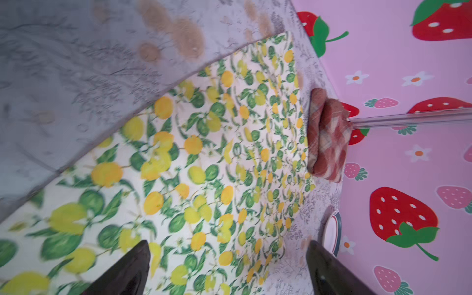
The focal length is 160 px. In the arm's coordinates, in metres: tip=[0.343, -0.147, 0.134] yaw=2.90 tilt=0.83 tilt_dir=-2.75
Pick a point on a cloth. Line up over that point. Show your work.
Cloth: at (195, 181)
Spot straight below the gripper: (154, 201)
Error right in the picture: about 0.051 m
Error up in the picture: about 0.017 m
Picture right, in the arm's axes = (cos(yaw), sin(yaw)) = (cos(2.90), sin(2.90)) = (-0.971, 0.239)
Picture up, in the arm's axes = (-sin(yaw), cos(yaw)) = (-0.239, -0.971)
Move = error right * picture right + error up * picture up = 0.051 * (-0.971, 0.239) + 0.017 * (-0.239, -0.971) = (-0.054, -0.004) m
Goal = tip + move = (0.343, -0.147) + (-0.054, -0.004) = (0.289, -0.151) m
Distance to move = sqrt((-0.054)^2 + (-0.004)^2) = 0.054 m
Lined up before the move (within 0.02 m)? 0.054 >= 0.02, so no
